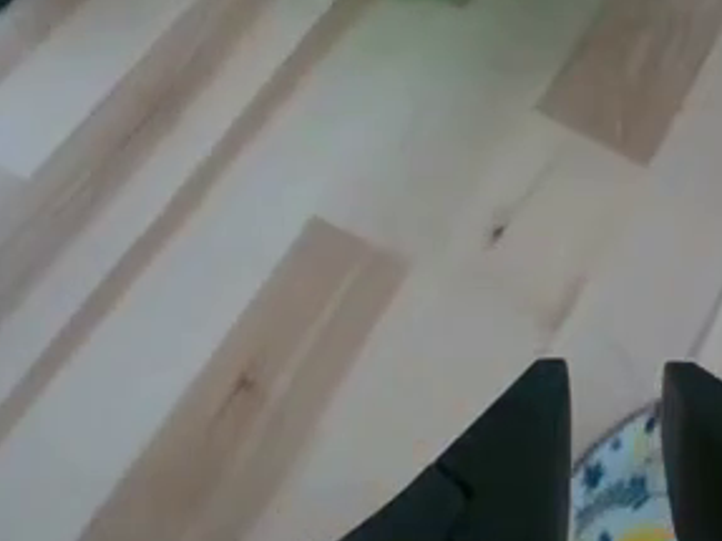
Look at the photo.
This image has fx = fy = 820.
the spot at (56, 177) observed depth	297 mm
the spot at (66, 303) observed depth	279 mm
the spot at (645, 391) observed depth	247 mm
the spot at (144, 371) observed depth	268 mm
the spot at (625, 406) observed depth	246 mm
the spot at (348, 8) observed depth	314 mm
